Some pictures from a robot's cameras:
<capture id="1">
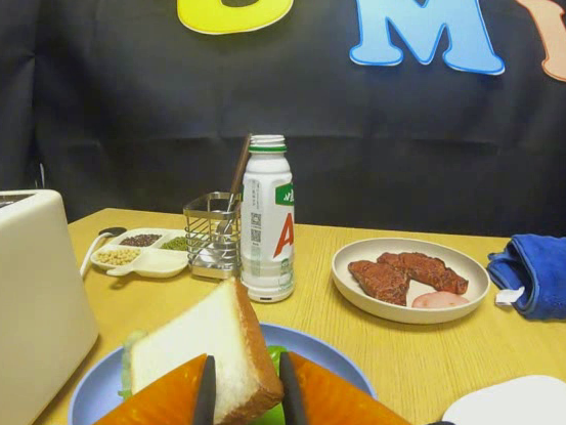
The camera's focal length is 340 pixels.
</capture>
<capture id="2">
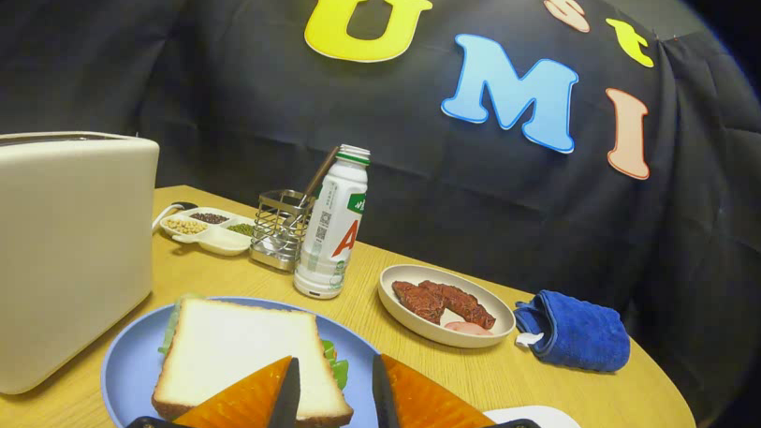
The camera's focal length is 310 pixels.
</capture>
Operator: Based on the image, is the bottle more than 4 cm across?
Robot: Yes.
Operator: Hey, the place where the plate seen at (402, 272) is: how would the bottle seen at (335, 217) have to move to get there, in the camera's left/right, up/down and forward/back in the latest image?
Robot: Right 10.4 cm / down 8.6 cm / forward 14.0 cm.
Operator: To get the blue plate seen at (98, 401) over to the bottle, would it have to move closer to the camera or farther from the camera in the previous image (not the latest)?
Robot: Farther.
